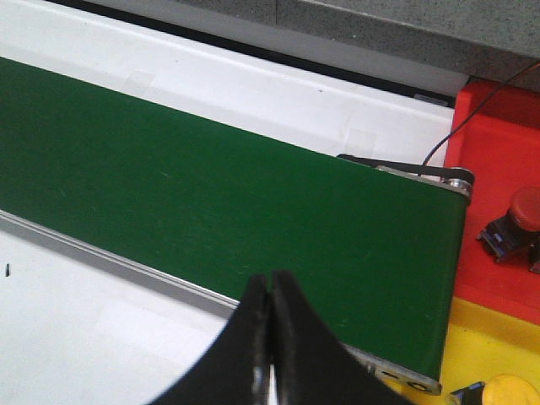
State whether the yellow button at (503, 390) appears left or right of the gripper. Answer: right
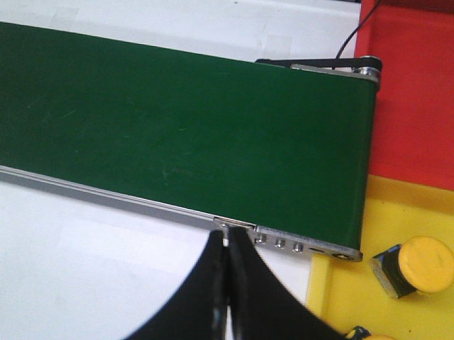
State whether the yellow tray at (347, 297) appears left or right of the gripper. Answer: right
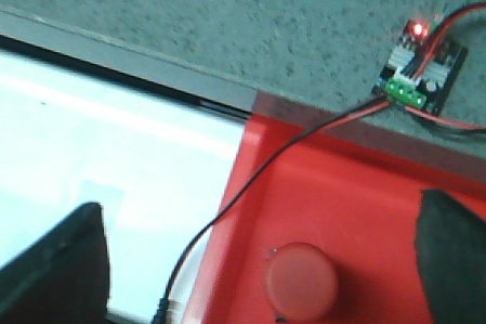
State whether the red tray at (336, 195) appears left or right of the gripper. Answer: right
